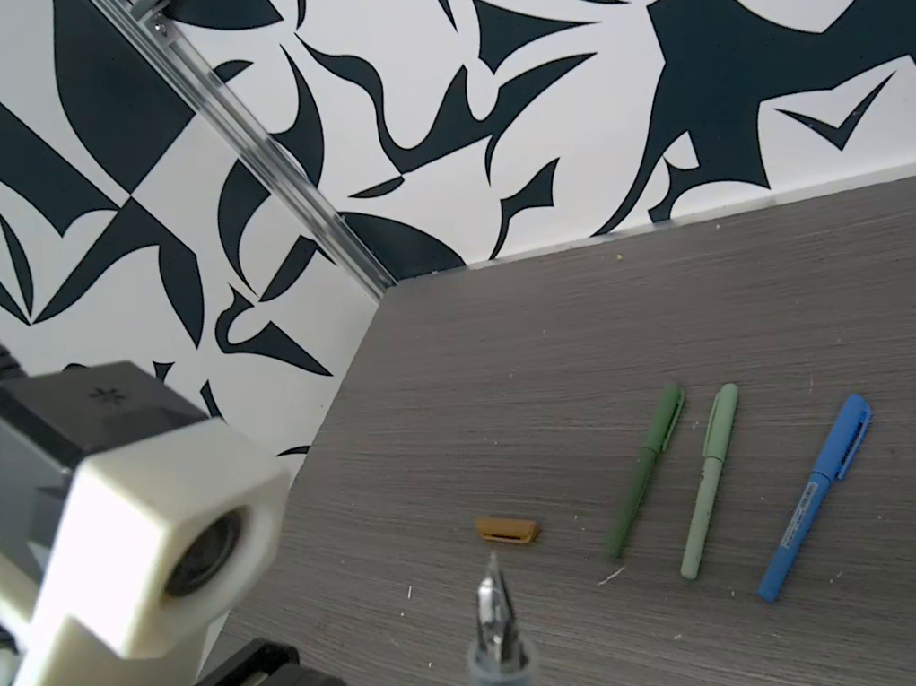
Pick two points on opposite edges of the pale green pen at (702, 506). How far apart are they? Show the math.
Physical size ≈ 13.7 cm
Endpoints: (688, 579), (728, 383)
Size in the image = sqrt((728 - 688)^2 + (579 - 383)^2) = 200 px
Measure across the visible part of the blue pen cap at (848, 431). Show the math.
Physical size ≈ 5.5 cm
Endpoints: (826, 477), (864, 399)
Size in the image = sqrt((864 - 826)^2 + (477 - 399)^2) = 87 px
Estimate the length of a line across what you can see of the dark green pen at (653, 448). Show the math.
Physical size ≈ 13.6 cm
Endpoints: (609, 558), (679, 385)
Size in the image = sqrt((679 - 609)^2 + (558 - 385)^2) = 187 px
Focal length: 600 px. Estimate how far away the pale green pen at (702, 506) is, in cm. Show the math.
Distance from the camera = focal length * physical size / size in the image = 600 * 13.7 / 200 = 41.1 cm
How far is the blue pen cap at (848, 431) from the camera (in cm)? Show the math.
Distance from the camera = focal length * physical size / size in the image = 600 * 5.5 / 87 = 37.9 cm
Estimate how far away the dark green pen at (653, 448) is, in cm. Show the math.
Distance from the camera = focal length * physical size / size in the image = 600 * 13.6 / 187 = 43.6 cm
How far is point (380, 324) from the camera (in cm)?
80.2
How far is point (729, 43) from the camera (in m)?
0.481
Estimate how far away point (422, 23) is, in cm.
55.7
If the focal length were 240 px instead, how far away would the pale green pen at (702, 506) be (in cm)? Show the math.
Distance from the camera = focal length * physical size / size in the image = 240 * 13.7 / 200 = 16.4 cm
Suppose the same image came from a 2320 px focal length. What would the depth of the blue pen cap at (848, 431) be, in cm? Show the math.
Distance from the camera = focal length * physical size / size in the image = 2320 * 5.5 / 87 = 146.7 cm
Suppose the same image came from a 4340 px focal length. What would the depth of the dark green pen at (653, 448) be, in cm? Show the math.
Distance from the camera = focal length * physical size / size in the image = 4340 * 13.6 / 187 = 315.6 cm
